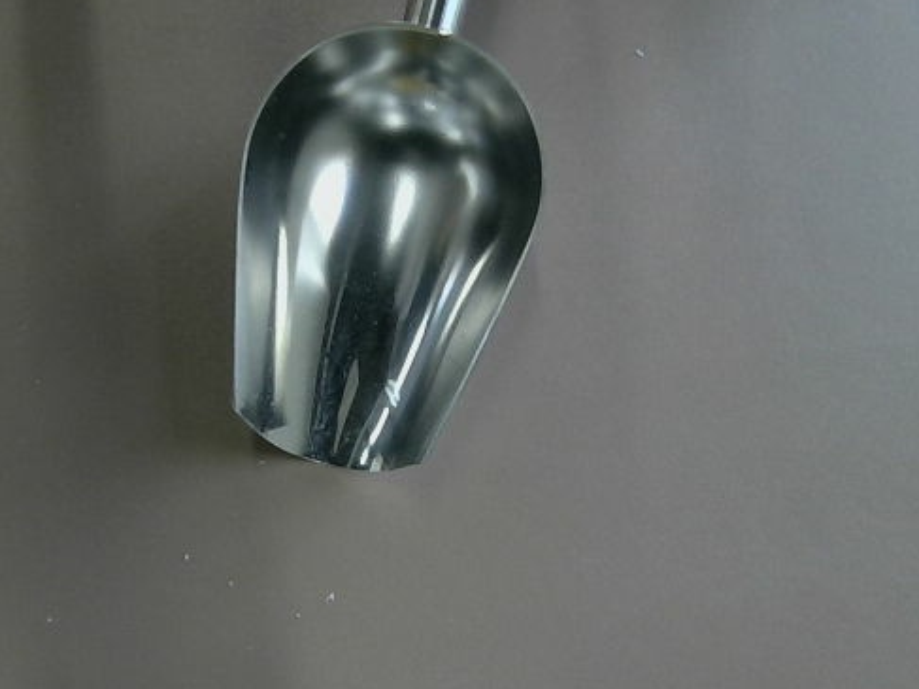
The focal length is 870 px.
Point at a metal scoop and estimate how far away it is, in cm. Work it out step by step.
Location: (389, 304)
Edges: (240, 177), (538, 211)
Span in the image = √((538 - 240)² + (211 - 177)²) = 300 px
Actual span ≈ 9.6 cm
Depth = focal length × actual span / span in the image = 870 × 9.6 / 300 = 27.8 cm
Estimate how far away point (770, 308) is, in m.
0.316
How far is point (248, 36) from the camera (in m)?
0.322
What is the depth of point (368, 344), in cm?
29.6
